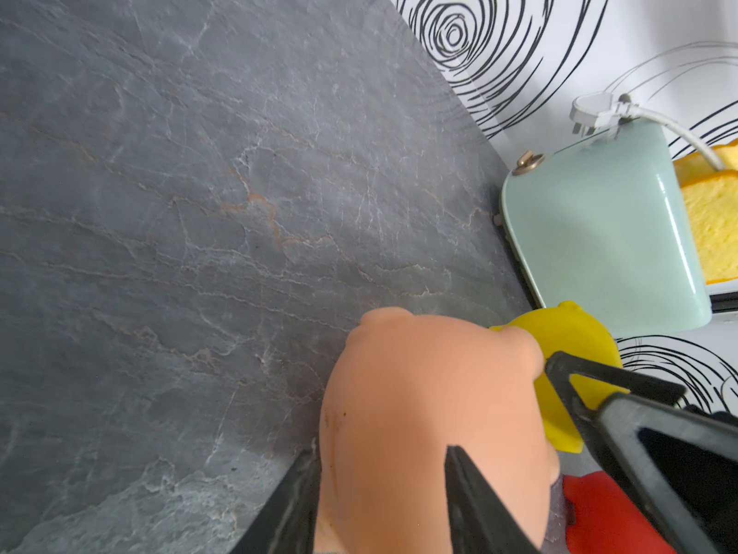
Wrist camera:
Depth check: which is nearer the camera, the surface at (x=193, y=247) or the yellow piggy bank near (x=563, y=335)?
surface at (x=193, y=247)
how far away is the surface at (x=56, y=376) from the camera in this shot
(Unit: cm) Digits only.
11.2
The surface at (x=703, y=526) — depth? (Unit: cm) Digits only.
12.1
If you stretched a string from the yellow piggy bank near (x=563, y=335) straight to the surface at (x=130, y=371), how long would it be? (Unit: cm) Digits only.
29.2
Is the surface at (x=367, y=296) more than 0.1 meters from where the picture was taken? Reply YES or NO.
YES
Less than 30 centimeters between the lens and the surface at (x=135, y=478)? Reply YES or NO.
YES
